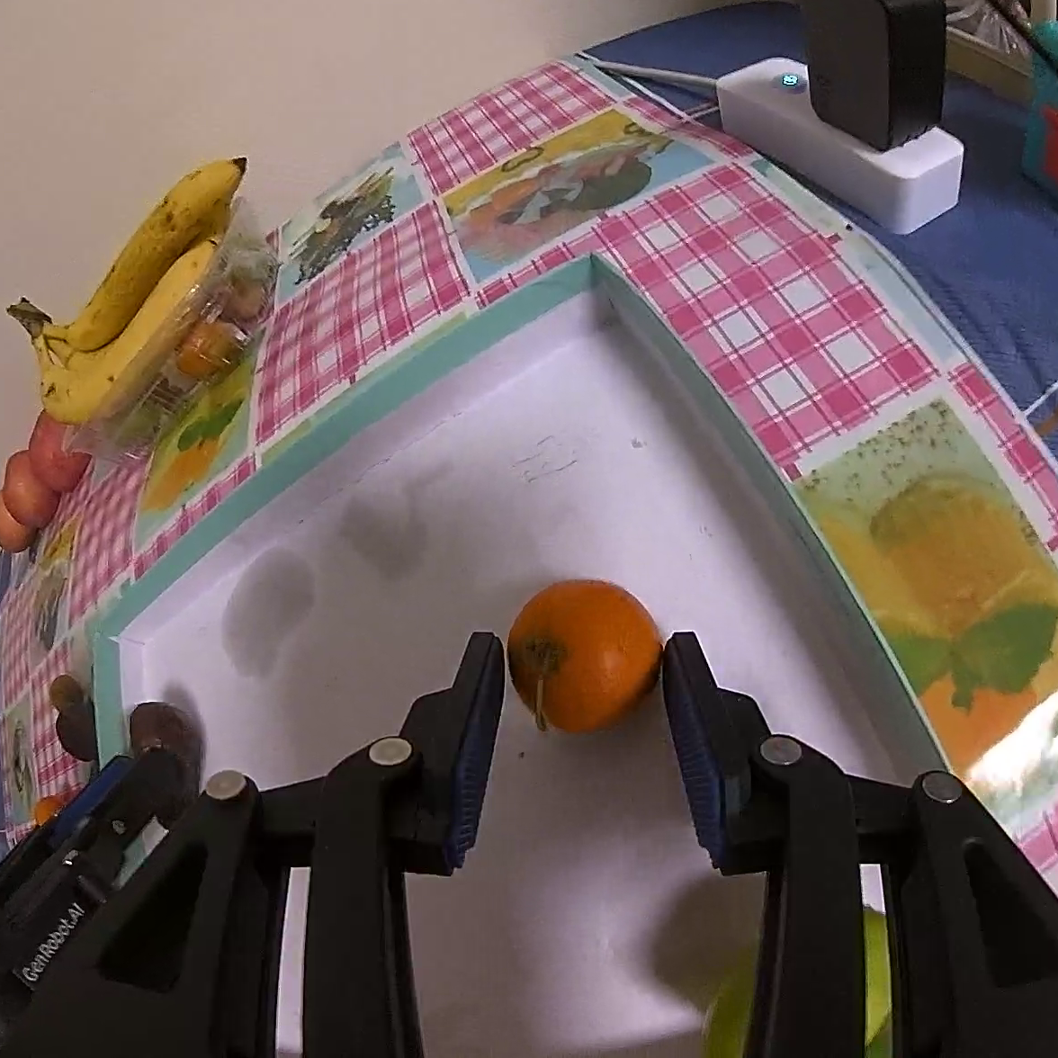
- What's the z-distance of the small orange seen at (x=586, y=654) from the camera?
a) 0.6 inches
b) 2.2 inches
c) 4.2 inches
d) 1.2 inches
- c) 4.2 inches
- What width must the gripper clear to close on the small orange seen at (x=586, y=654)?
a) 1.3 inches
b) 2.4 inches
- a) 1.3 inches
